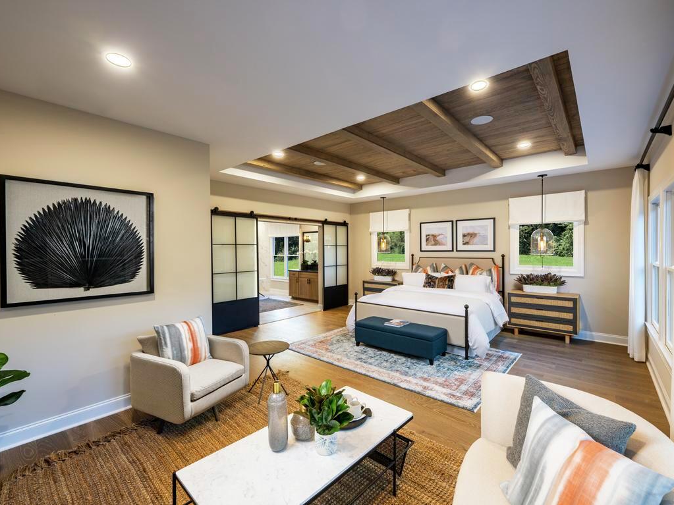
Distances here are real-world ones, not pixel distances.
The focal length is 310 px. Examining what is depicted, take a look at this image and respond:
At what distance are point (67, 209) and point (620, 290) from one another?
6.79 m

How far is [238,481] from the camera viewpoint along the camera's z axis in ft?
4.75

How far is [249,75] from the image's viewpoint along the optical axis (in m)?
2.14

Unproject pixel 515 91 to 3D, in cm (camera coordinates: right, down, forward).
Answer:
(160, -144, 273)

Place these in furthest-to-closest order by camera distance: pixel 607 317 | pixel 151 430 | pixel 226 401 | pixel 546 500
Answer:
pixel 607 317 → pixel 226 401 → pixel 151 430 → pixel 546 500

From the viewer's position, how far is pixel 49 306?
2550 mm

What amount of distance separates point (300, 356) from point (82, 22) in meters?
3.80

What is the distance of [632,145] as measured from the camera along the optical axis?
3445mm

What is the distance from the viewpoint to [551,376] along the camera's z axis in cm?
345

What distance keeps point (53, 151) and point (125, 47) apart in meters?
1.32

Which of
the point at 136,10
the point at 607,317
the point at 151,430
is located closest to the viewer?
the point at 136,10

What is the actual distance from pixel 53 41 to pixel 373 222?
6.30 meters

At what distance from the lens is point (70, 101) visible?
2512 millimetres

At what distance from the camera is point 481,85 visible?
97.0 inches

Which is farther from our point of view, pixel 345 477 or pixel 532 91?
pixel 532 91

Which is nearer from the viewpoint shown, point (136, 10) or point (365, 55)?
point (136, 10)

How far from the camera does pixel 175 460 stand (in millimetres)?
2183

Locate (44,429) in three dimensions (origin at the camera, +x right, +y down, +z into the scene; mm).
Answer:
(-2311, 1403, 2497)

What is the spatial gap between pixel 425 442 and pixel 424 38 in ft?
8.95

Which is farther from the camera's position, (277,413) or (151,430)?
(151,430)

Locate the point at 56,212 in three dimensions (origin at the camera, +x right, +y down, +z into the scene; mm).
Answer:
(-2258, -325, 2546)

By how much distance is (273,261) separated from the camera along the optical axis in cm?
1023

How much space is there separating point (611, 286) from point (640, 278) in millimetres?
949
